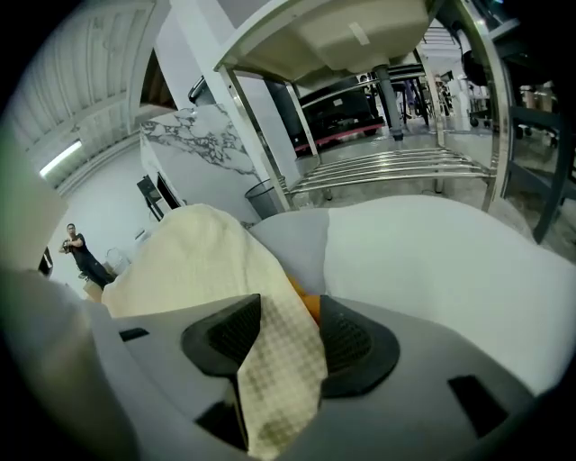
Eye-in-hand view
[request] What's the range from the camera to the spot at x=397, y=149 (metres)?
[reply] 0.495
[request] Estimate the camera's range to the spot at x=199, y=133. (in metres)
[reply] 0.487
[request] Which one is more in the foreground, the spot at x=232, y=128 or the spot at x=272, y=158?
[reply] spot at x=272, y=158
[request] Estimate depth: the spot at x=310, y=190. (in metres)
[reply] 0.465
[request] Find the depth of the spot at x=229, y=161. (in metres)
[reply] 0.634
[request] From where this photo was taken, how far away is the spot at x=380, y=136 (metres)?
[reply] 0.565
